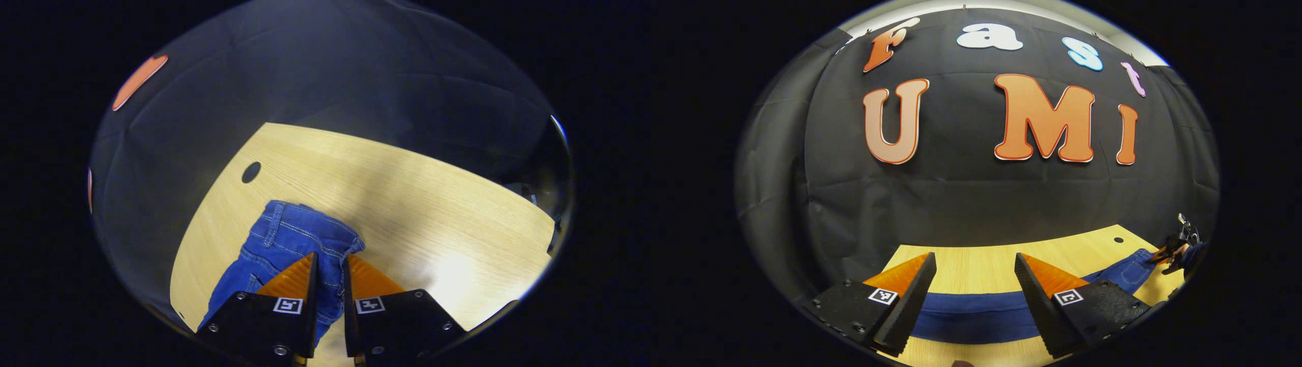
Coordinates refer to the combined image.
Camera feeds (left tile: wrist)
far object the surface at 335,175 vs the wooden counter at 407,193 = The surface at 335,175
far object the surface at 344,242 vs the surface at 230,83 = The surface at 230,83
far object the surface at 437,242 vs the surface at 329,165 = The surface at 329,165
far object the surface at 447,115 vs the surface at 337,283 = The surface at 447,115
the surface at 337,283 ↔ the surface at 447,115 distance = 23.9 inches
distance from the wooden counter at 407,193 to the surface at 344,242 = 3.2 inches
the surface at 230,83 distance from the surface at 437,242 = 19.3 inches
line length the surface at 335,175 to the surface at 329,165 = 0.9 inches
